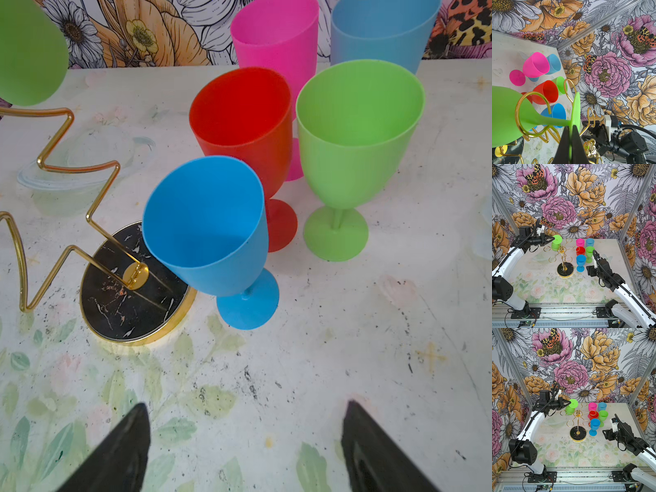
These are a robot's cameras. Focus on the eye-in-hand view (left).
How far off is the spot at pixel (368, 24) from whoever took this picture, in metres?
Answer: It's 0.275 m away.
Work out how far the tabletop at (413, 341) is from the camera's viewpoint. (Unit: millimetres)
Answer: 269 mm.
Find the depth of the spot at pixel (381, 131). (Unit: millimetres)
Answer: Depth: 244 mm.
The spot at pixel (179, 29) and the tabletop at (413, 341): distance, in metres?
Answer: Around 0.613 m.
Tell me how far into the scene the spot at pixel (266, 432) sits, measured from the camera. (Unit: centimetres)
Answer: 25.9 cm or so.
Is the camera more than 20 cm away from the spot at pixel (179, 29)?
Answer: yes
